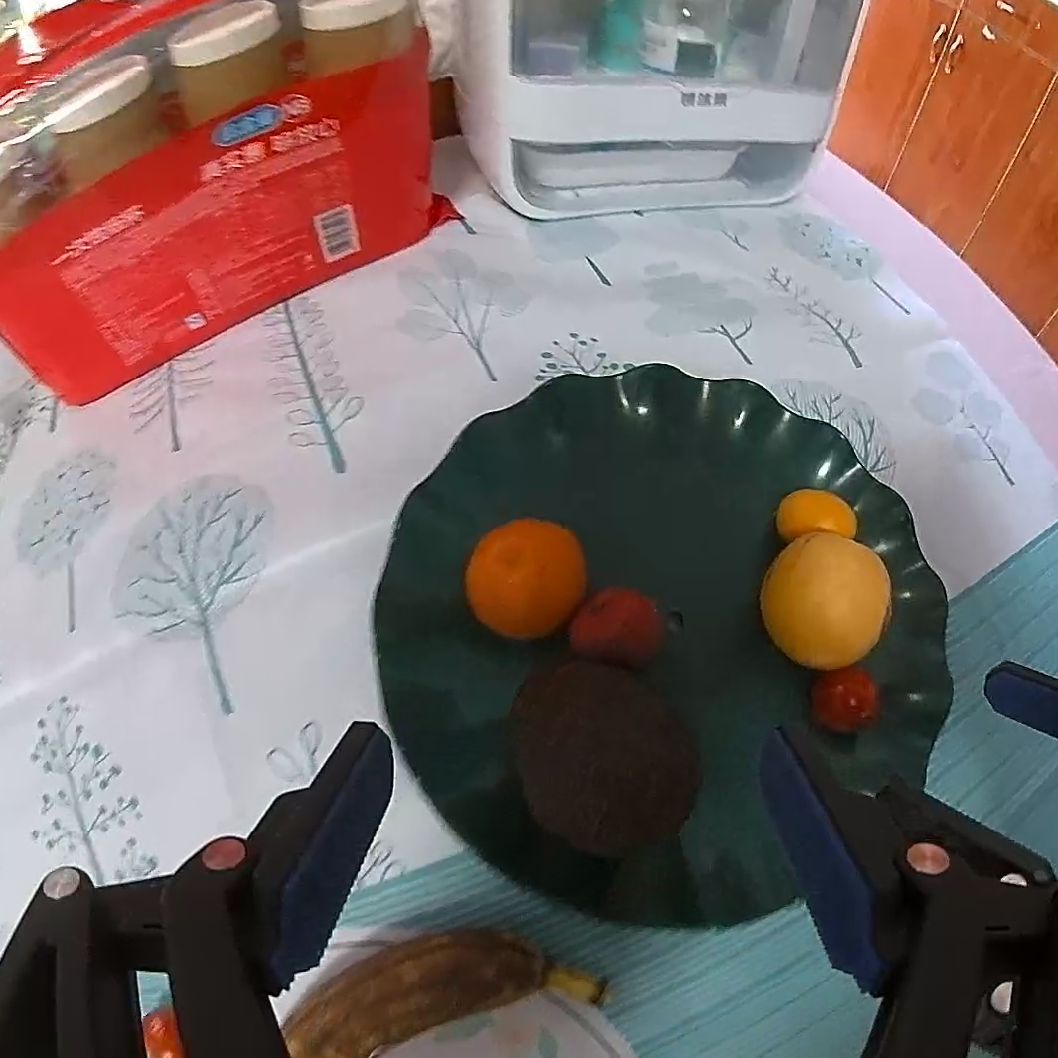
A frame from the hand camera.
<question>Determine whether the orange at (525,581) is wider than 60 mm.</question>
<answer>nope</answer>
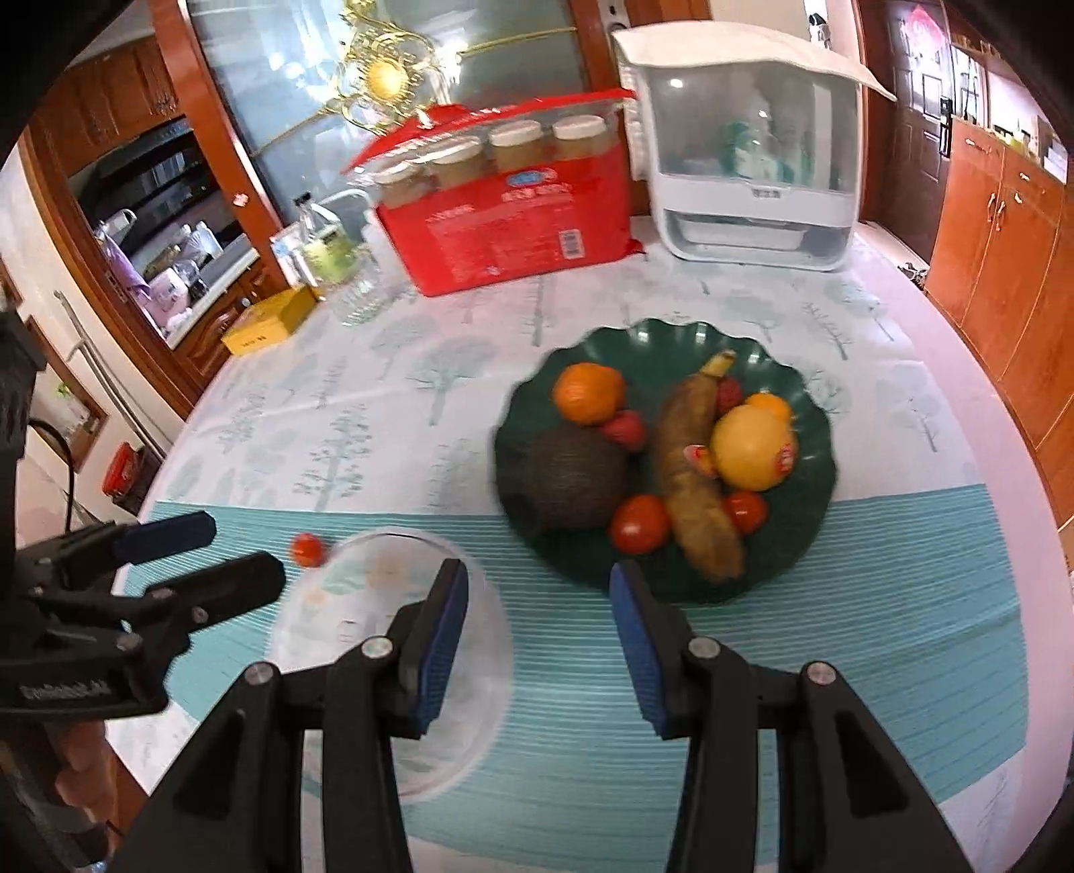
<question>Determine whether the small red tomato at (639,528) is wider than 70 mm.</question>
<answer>nope</answer>
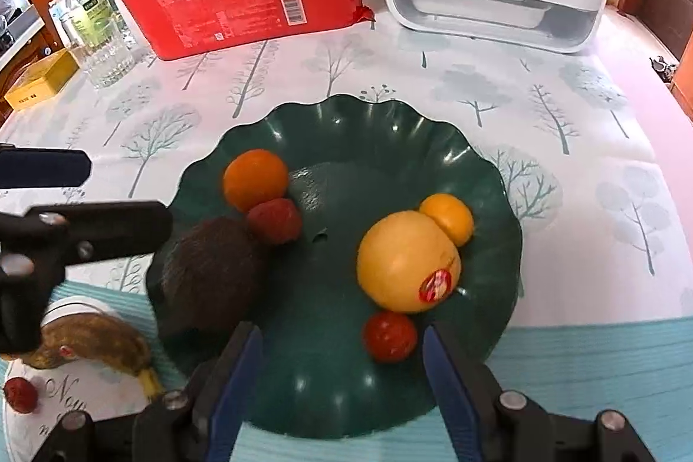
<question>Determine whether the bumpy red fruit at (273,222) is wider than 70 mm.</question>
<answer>nope</answer>
